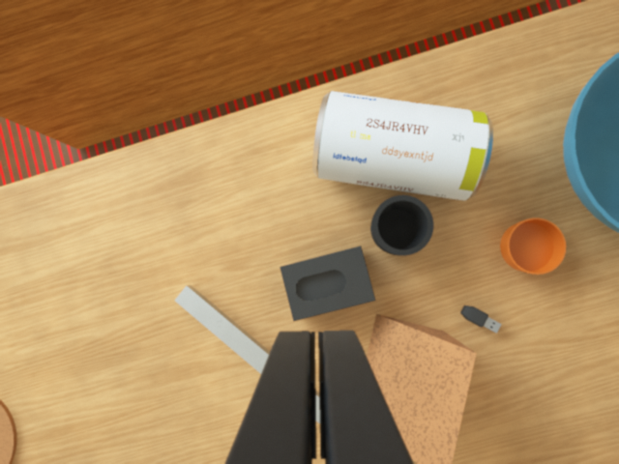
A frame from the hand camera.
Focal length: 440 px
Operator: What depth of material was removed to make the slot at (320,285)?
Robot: 0.004 metres
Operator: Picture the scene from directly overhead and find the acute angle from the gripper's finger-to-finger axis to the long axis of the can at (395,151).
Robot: 10 degrees
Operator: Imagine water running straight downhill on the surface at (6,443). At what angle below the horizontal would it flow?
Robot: 0 degrees
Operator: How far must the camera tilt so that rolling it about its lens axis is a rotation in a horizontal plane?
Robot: 6 degrees
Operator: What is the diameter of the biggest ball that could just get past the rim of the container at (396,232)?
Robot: 0.036 metres
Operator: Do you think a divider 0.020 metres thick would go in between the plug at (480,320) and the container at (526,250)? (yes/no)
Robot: yes
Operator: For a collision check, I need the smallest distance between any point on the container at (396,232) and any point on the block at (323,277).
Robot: 0.011 metres
